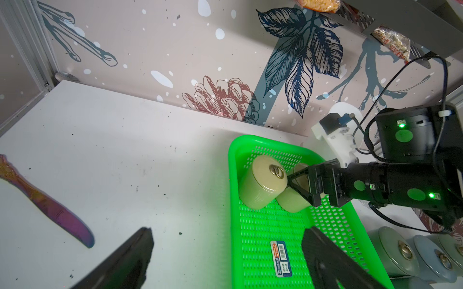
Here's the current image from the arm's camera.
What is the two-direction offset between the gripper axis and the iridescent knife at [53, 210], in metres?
left 0.269, down 0.113
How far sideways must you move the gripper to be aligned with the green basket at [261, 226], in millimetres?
right 67
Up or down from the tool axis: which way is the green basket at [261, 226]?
down
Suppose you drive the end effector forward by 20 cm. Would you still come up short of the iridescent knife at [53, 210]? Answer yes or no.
no
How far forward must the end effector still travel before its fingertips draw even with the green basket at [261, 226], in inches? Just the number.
6.3
